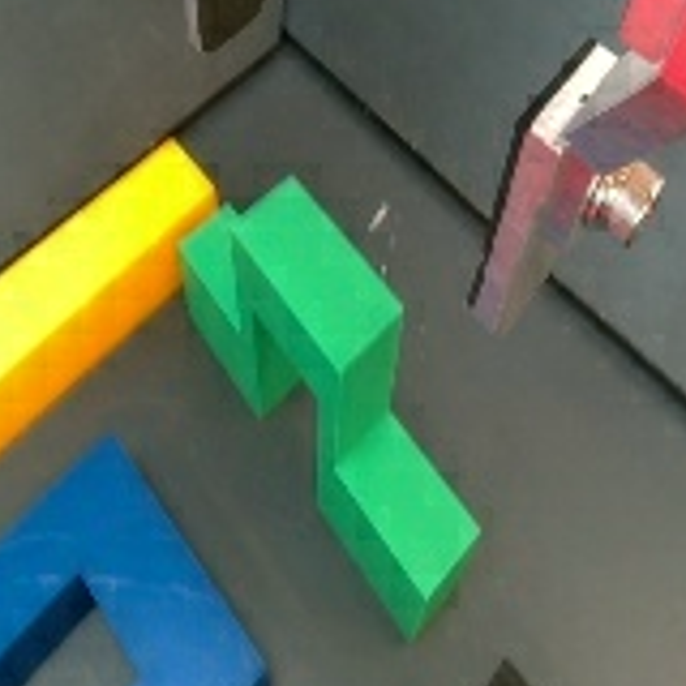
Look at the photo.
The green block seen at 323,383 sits 24 centimeters from the camera.
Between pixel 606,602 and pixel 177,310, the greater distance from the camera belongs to pixel 177,310.
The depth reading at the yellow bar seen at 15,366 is 29 centimeters.
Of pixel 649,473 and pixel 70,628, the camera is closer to pixel 70,628.
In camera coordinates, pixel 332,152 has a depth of 40 centimeters.
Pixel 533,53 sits 36 centimeters from the camera.
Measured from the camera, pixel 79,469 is 27 centimeters away.
